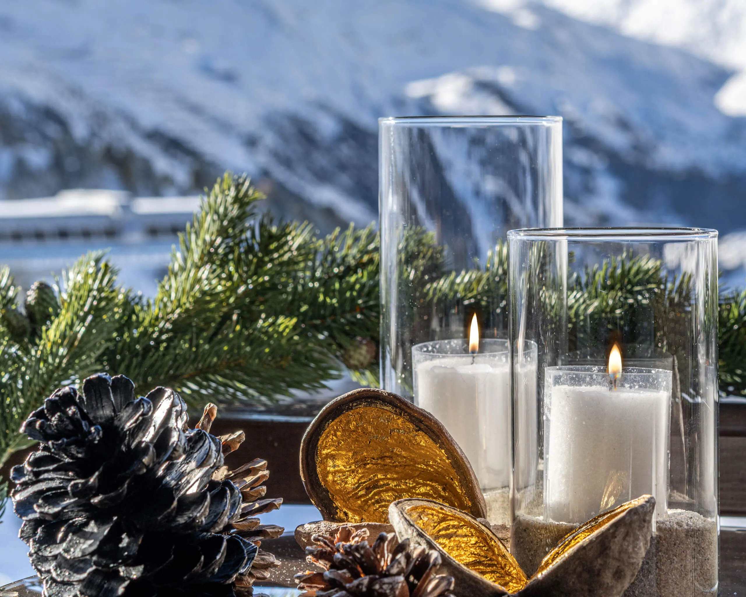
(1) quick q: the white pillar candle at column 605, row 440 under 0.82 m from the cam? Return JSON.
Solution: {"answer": true}
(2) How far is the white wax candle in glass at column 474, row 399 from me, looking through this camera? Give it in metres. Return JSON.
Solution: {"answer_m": 0.662}
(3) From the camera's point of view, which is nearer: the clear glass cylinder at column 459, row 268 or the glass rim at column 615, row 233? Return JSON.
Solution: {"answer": "glass rim"}
